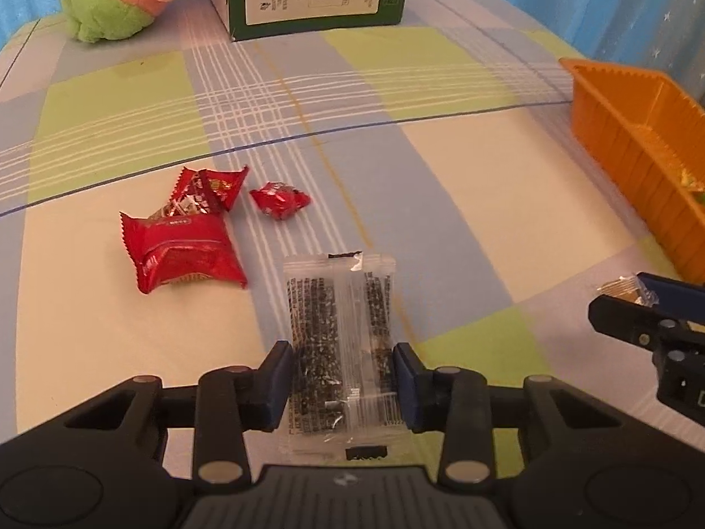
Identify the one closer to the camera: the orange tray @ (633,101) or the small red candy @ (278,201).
small red candy
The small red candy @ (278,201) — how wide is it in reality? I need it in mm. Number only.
25
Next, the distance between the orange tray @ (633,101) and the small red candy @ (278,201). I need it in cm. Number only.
41.6
